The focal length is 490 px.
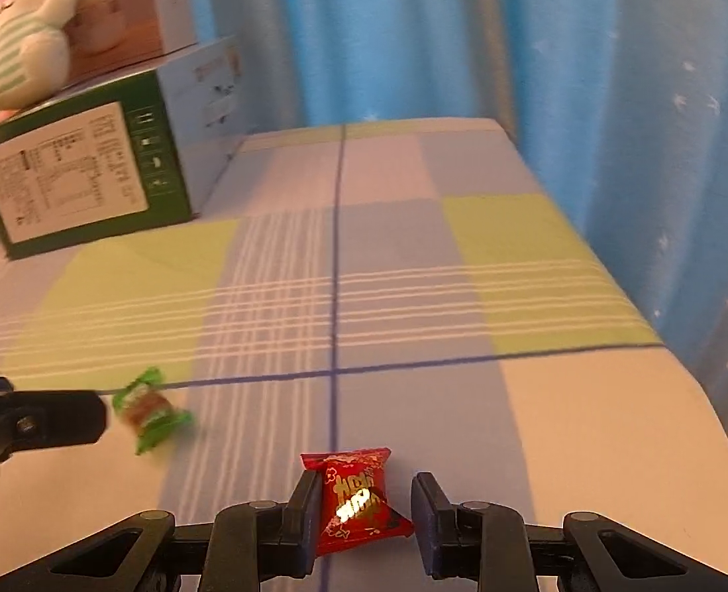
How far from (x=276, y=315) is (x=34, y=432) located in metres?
0.155

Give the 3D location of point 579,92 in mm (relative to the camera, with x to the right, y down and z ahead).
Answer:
(272, -269, 558)

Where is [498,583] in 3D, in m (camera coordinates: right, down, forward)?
(0.020, 0.042, 0.063)

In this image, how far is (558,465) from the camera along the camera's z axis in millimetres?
177

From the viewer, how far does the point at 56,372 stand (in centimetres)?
25.3

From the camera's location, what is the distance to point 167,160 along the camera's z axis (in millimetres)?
352

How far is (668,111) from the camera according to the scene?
49.3 cm

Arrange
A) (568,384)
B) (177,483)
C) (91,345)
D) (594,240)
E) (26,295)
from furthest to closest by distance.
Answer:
(594,240), (26,295), (91,345), (568,384), (177,483)

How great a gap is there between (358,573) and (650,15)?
62.9 cm

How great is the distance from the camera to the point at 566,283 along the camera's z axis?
270 mm

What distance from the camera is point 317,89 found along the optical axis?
24.77 inches

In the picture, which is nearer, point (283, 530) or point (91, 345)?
point (283, 530)

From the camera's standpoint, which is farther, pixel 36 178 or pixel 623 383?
pixel 36 178

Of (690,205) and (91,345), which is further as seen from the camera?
(690,205)

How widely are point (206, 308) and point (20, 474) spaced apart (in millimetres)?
143

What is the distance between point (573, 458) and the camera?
17.8 centimetres

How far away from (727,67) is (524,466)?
549mm

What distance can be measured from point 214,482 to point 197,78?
35.5 cm

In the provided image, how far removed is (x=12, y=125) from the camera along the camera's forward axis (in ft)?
1.050

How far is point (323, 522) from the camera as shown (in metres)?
0.129

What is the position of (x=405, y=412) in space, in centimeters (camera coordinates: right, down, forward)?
(1.8, 4.9, 20.7)

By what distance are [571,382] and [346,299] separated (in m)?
0.127

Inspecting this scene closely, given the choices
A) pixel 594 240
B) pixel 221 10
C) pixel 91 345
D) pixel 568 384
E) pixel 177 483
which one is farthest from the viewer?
pixel 594 240
